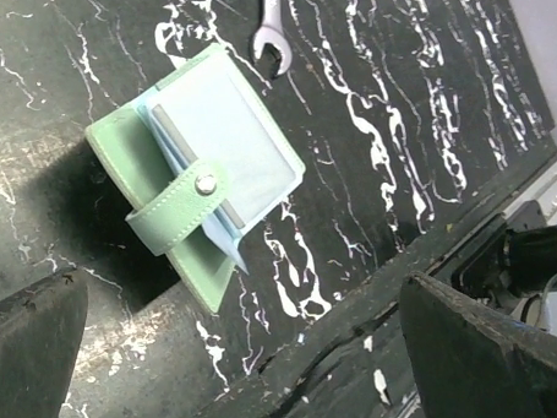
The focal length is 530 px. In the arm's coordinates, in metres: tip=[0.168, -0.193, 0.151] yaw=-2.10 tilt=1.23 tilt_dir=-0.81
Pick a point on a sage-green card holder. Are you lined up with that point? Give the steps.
Sage-green card holder: pixel (218, 169)
Going straight down, the gripper lands at: (65, 310)
Gap right in the image ≈ 0.037 m
Gap up in the image ≈ 0.058 m
Image right, in the arm's axes = (cos(yaw), sin(yaw)) = (cos(-2.10), sin(-2.10)) = (-0.505, -0.863)
Image up, in the arm's axes = (-sin(yaw), cos(yaw)) = (0.863, -0.505)
Move = gap right × image right + gap up × image up = 0.037 × (-0.505, -0.863) + 0.058 × (0.863, -0.505) = (0.031, -0.061) m
Target = tip + move = (0.168, -0.193) + (0.031, -0.061) = (0.199, -0.254) m
Length of the move = √(0.031² + (-0.061)²) = 0.068 m
Lined up (within 0.02 m)? 0.068 ≥ 0.02, so no
